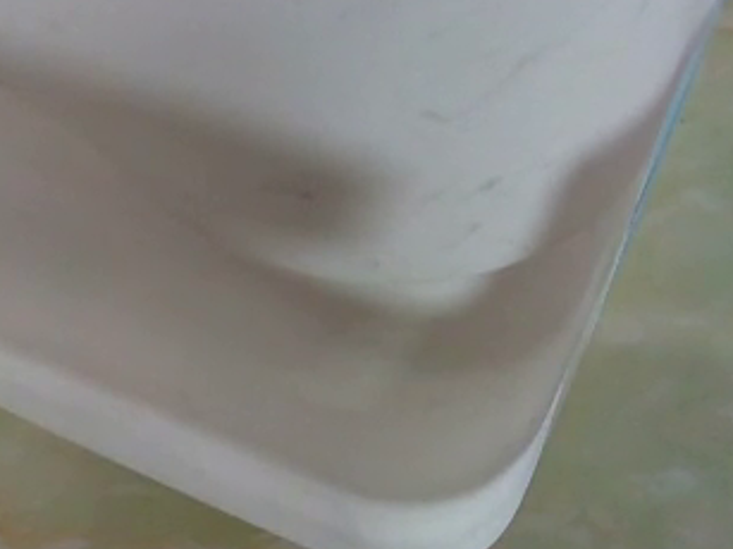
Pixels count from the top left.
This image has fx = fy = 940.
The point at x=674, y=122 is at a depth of 21.7 centimetres.
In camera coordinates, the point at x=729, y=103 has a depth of 22.0 centimetres.
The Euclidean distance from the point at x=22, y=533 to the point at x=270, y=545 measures 4.4 centimetres.
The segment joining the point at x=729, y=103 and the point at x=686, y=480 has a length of 9.8 centimetres.
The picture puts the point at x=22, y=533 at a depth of 17.2 centimetres.
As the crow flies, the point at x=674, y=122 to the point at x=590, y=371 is 7.1 centimetres.
